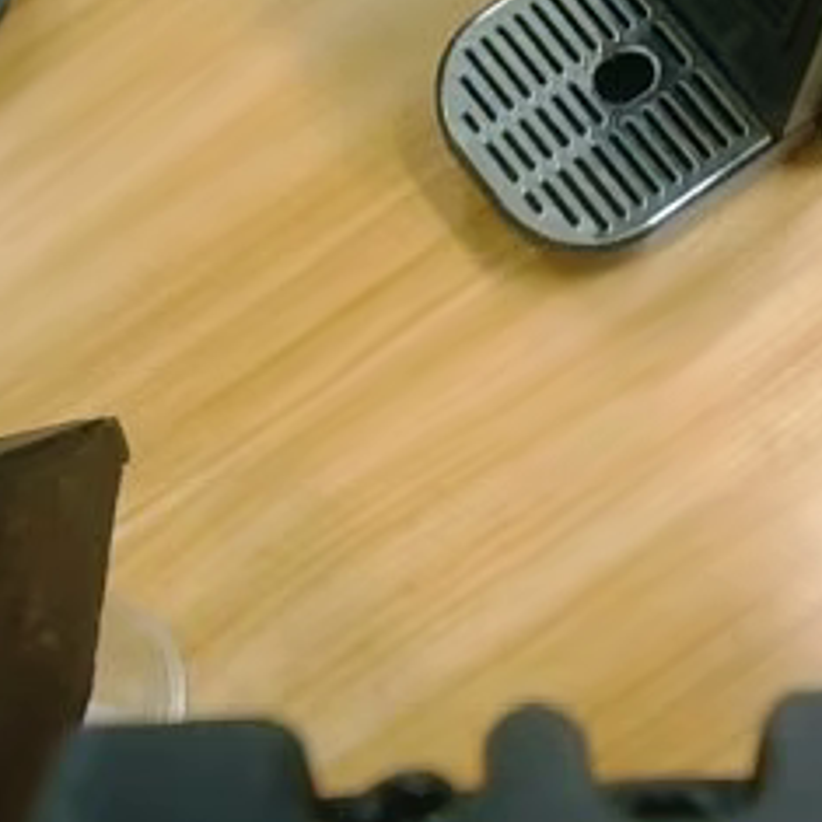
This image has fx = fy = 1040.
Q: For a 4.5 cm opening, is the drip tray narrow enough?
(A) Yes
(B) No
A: B
